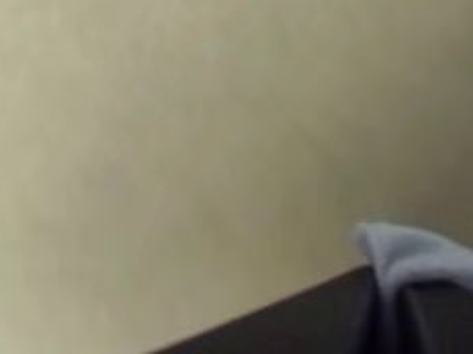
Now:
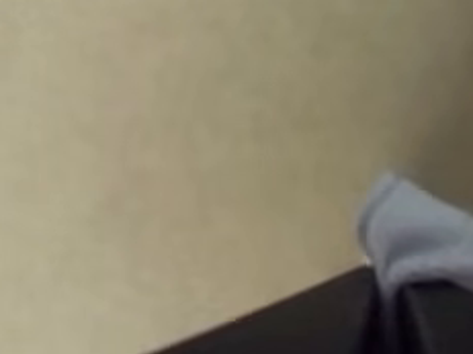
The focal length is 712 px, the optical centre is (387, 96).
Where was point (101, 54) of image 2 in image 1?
out of view
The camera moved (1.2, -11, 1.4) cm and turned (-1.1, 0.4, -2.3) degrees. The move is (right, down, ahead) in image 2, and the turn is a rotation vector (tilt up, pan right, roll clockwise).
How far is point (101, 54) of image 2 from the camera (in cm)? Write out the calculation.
Match in image 1: out of view, so can't triangulate
Depth by eye ~ 16.8 cm
